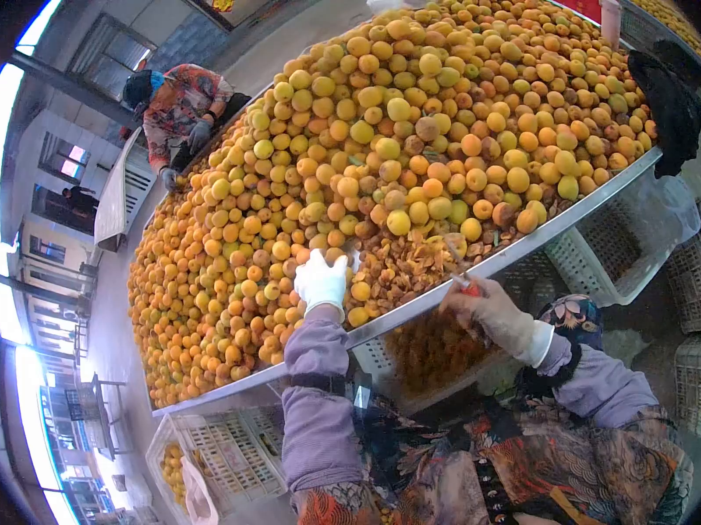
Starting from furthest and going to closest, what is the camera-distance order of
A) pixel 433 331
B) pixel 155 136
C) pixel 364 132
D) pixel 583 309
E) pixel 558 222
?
pixel 155 136, pixel 433 331, pixel 364 132, pixel 558 222, pixel 583 309

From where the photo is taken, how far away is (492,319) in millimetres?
270

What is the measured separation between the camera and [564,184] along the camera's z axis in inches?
12.88

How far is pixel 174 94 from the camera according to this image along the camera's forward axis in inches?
34.98

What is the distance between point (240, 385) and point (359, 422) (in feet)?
1.111

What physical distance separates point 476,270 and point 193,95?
1371 millimetres

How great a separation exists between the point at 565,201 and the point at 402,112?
1.078ft

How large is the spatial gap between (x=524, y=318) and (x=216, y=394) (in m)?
0.698

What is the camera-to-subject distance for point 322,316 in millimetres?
382

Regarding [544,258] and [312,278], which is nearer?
[312,278]

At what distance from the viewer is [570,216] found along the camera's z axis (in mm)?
322

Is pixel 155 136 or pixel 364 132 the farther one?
pixel 155 136

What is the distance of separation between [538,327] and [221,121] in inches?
51.91

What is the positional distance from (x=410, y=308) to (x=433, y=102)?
38.4 cm

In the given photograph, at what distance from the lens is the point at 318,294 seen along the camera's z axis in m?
0.437

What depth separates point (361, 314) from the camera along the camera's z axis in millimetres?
471

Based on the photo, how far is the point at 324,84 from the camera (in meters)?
0.455

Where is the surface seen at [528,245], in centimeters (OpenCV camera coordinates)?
(27.6, -2.9, 35.0)

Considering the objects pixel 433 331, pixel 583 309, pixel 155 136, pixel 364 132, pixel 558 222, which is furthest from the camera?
pixel 155 136

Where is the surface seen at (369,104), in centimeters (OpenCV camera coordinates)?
(3.3, -30.2, 44.7)

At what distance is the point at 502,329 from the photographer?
10.43 inches

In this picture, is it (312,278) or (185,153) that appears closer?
(312,278)

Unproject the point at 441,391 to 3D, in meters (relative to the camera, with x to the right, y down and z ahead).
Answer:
(0.211, 0.303, 0.553)
